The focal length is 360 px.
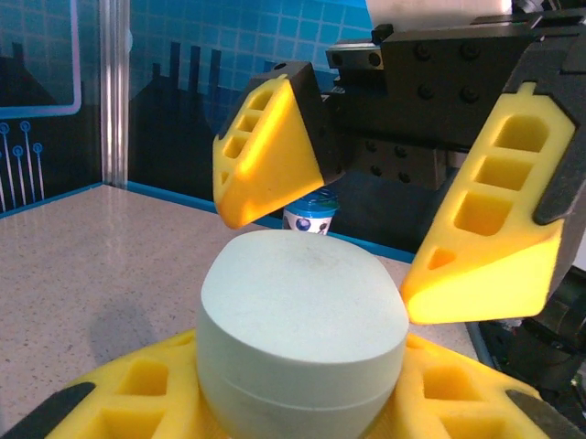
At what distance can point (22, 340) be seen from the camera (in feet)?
1.103

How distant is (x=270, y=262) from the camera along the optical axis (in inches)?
2.86

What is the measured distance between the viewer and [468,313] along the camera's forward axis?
0.294 ft

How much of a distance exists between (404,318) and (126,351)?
35.5cm

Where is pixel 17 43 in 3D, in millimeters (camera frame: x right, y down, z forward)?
(-423, -270, 543)

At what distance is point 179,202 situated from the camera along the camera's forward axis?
0.769m

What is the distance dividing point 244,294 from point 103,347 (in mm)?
352

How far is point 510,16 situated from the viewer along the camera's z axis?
4.64 inches

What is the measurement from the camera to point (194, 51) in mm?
686

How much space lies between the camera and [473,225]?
92 mm

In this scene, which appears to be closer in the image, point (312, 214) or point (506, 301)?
point (506, 301)

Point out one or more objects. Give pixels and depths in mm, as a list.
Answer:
- teal case (302, 338): 53 mm

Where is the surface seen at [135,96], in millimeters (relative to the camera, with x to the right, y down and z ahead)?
(-330, -258, 744)

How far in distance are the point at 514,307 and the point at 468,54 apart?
0.079 meters

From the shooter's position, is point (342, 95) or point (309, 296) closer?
point (309, 296)

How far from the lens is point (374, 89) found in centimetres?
16.1

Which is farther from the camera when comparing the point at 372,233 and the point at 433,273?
the point at 372,233

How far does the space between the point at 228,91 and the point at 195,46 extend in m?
0.104
